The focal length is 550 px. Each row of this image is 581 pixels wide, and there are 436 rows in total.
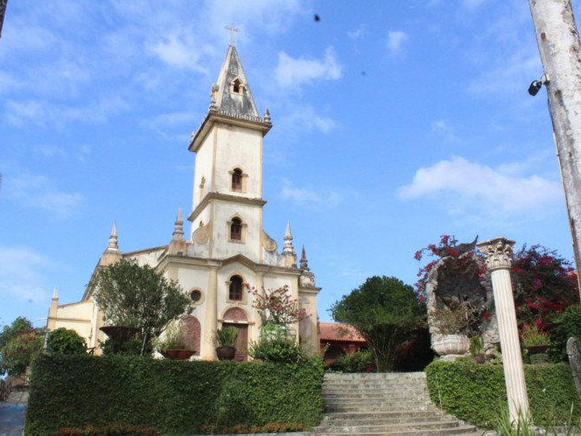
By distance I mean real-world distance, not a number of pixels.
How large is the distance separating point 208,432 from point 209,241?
1426 cm

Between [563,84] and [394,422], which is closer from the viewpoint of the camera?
[563,84]

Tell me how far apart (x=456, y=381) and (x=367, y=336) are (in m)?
10.6

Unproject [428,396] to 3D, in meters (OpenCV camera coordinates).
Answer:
(4.53, 5.85, 18.11)

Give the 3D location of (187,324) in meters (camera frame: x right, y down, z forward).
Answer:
(-4.81, 4.97, 25.78)

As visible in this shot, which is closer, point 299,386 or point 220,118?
point 299,386

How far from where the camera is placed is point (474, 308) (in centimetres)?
2259

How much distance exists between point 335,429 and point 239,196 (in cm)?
1675

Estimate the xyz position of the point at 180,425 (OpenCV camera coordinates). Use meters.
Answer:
(-2.95, 5.57, 14.77)

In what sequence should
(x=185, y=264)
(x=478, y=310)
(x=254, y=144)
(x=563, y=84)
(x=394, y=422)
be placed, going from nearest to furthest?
1. (x=563, y=84)
2. (x=394, y=422)
3. (x=478, y=310)
4. (x=185, y=264)
5. (x=254, y=144)

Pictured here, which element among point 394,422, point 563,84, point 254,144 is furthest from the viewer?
point 254,144

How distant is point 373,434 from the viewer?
1487cm

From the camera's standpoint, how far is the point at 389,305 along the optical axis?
2905 cm

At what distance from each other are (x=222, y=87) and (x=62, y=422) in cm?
2315

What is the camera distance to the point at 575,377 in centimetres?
824

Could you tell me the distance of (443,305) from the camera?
74.4 feet

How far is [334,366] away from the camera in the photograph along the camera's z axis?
29.8 meters

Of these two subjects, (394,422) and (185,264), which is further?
(185,264)

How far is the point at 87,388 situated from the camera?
46.4ft

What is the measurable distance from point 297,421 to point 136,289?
265 inches

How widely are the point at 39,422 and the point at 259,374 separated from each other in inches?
233

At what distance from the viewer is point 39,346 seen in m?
40.2

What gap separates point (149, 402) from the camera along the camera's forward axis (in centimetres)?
1466
